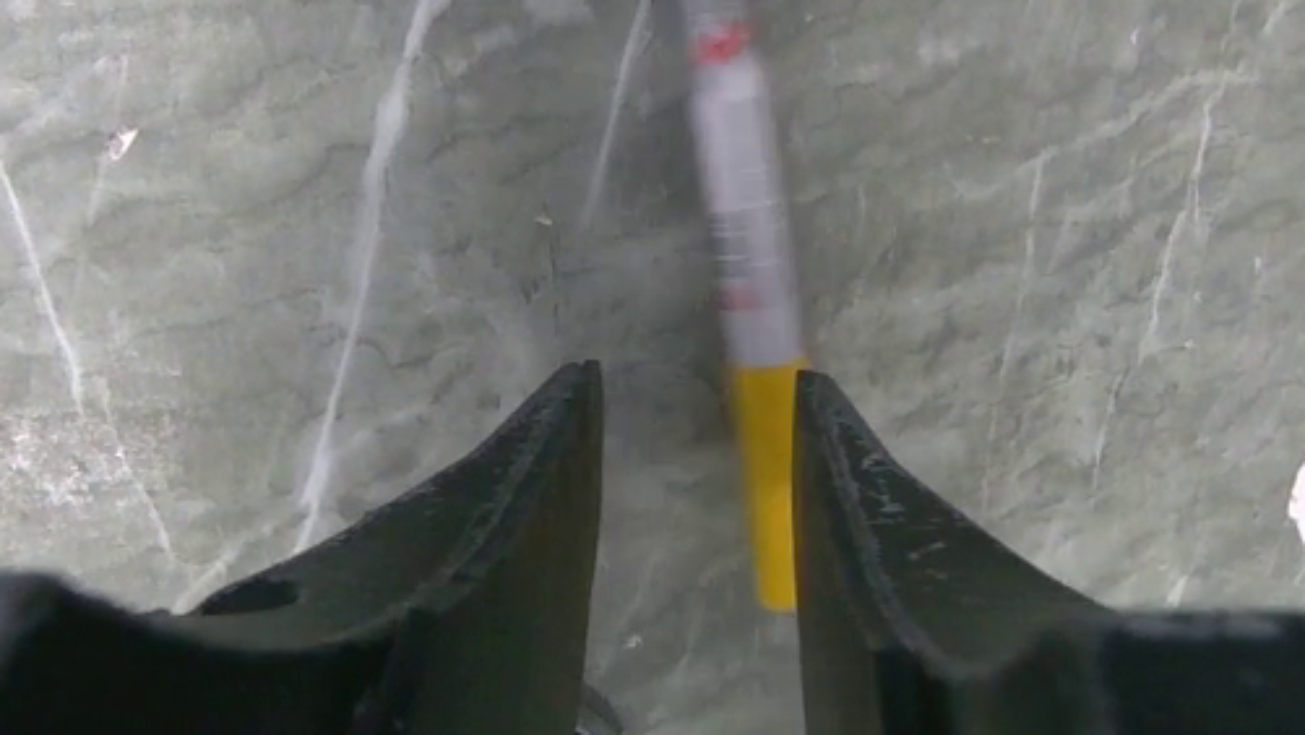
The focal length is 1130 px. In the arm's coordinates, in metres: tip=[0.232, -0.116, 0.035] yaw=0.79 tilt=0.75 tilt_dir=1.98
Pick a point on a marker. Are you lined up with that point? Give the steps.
Marker: pixel (728, 121)
Going straight down, the gripper lands at: (652, 340)
Gap right in the image ≈ 0.010 m
Gap up in the image ≈ 0.034 m
Image right, in the arm's axes = (cos(yaw), sin(yaw)) = (cos(0.79), sin(0.79)) = (0.704, 0.710)
Image up, in the arm's axes = (-sin(yaw), cos(yaw)) = (-0.710, 0.704)
Move = gap right × image right + gap up × image up = 0.010 × (0.704, 0.710) + 0.034 × (-0.710, 0.704) = (-0.017, 0.031) m
New position = tip + move = (0.232, -0.116) + (-0.017, 0.031) = (0.215, -0.085) m
Distance to move = √((-0.017)² + 0.031²) = 0.035 m
Lined up (within 0.02 m)? 0.035 ≥ 0.02, so no
